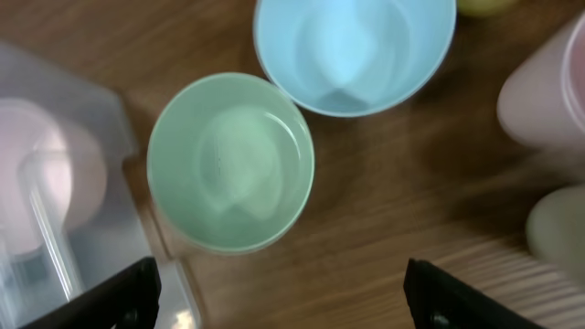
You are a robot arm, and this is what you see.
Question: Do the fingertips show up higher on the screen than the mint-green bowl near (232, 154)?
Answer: No.

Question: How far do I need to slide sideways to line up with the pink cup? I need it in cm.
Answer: Right: 12.7 cm.

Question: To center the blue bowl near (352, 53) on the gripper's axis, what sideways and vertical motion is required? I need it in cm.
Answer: Right: 4.7 cm / up: 5.4 cm.

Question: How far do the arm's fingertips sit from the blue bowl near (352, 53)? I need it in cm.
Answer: 18.4 cm.

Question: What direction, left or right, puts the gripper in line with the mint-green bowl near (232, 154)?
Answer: Left.

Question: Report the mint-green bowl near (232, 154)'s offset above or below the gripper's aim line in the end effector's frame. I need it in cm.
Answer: Down: 2.4 cm.

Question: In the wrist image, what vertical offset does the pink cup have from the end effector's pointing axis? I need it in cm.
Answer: Up: 3.7 cm.

